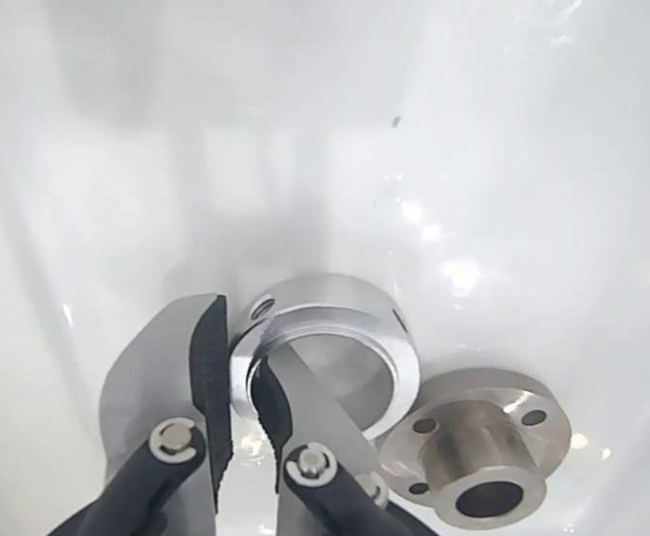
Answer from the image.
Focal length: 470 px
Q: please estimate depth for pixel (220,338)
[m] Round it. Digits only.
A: 0.11
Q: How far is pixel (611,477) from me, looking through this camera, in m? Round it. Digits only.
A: 0.16
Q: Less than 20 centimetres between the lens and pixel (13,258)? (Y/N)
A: Y
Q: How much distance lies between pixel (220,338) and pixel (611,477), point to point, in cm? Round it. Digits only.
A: 15
